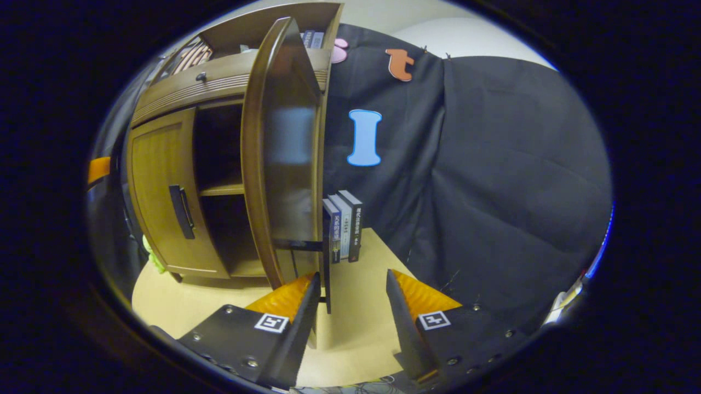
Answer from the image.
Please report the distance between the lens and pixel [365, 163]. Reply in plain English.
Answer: About 72.9 cm from the camera.
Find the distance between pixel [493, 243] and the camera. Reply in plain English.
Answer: Close to 59.6 cm.
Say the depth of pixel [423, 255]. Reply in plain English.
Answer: Approximately 101.0 cm.
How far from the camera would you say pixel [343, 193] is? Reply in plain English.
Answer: Depth: 61.1 cm.
